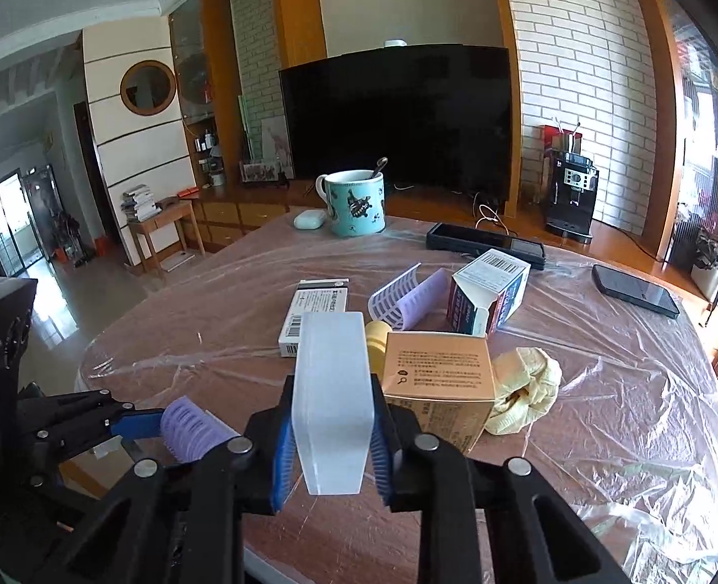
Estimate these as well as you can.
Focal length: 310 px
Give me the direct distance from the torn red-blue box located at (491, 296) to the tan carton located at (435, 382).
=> Roughly 11.3 centimetres
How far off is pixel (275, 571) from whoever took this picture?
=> Roughly 9.2 centimetres
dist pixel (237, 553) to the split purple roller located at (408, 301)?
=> Roughly 21.1 centimetres
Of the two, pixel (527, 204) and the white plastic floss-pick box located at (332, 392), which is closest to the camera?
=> The white plastic floss-pick box located at (332, 392)
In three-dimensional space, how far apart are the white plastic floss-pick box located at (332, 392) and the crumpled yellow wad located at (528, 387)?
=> Roughly 12.2 centimetres
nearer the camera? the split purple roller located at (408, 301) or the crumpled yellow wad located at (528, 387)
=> The crumpled yellow wad
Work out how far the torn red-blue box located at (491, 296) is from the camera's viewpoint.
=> Roughly 22.4 centimetres
